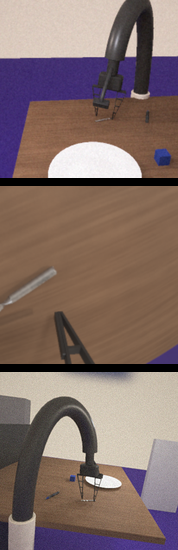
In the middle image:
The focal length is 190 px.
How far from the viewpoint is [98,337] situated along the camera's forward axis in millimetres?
176

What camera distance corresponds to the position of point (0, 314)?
0.122 m

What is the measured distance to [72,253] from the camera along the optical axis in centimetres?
11.9

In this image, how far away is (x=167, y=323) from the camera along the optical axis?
0.713 feet

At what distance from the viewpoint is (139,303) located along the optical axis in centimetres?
17.3

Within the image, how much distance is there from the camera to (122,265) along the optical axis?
0.460 feet

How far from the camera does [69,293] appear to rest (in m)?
0.134

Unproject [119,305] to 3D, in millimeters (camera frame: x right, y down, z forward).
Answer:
(27, 25, 162)

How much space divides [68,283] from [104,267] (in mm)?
27

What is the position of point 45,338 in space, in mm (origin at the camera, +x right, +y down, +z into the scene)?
(-33, 52, 151)

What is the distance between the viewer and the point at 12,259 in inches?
4.14

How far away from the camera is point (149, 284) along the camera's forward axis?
0.541 feet

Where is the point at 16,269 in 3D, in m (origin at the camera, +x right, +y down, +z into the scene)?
(-0.043, -0.003, 0.109)
